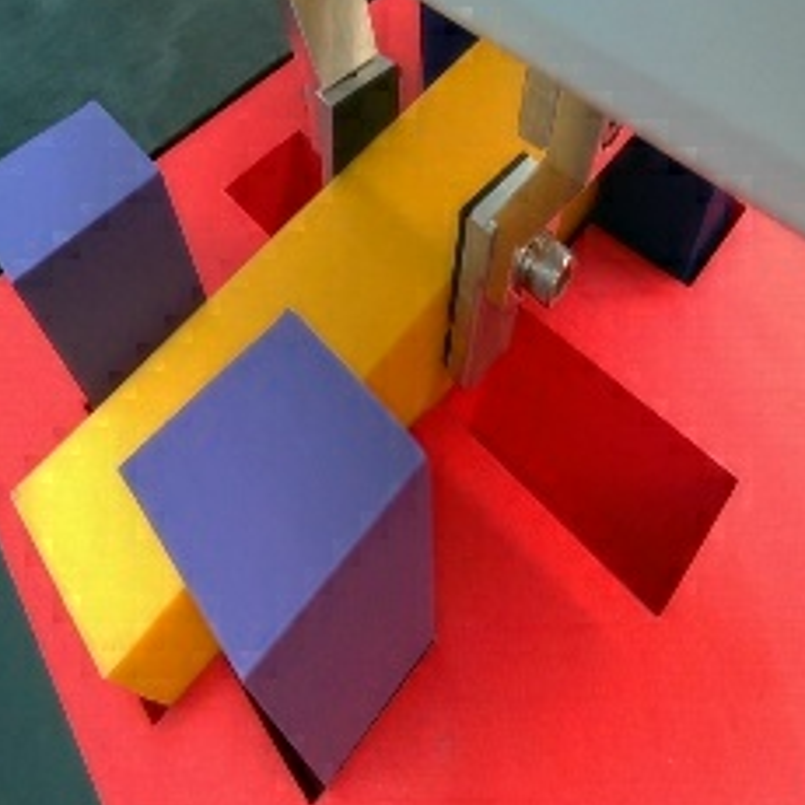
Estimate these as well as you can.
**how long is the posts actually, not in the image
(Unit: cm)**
6 cm.

